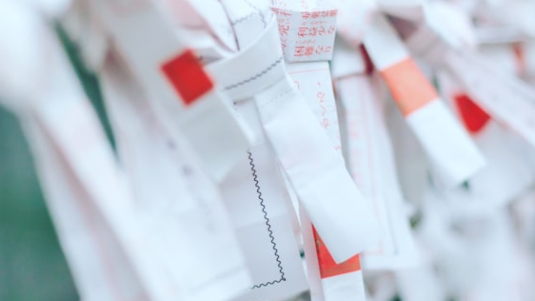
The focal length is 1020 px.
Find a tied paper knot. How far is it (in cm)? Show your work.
Pixel: (299, 143)
Opposite edges: (246, 48), (360, 251)
Size in pixels = √((360 − 246)² + (251 − 48)²) = 233 px
True size ≈ 6.3 cm
Depth = focal length × true size ÷ size in pixels = 1020 × 6.3 ÷ 233 = 27.6 cm
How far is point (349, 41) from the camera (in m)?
0.329
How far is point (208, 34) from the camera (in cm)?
27.3
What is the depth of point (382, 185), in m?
0.322
